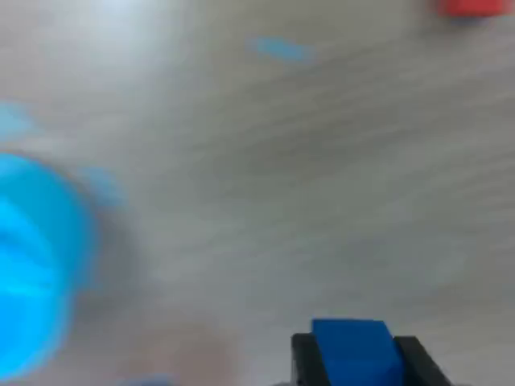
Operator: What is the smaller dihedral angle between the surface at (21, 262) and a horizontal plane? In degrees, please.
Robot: About 3 deg
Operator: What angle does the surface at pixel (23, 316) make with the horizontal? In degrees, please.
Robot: About 88 deg
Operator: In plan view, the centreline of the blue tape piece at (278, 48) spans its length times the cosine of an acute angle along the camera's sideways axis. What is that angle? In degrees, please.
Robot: About 13 deg
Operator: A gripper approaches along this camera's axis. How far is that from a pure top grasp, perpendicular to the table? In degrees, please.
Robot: About 16 deg
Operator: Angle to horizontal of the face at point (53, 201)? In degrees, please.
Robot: About 81 deg
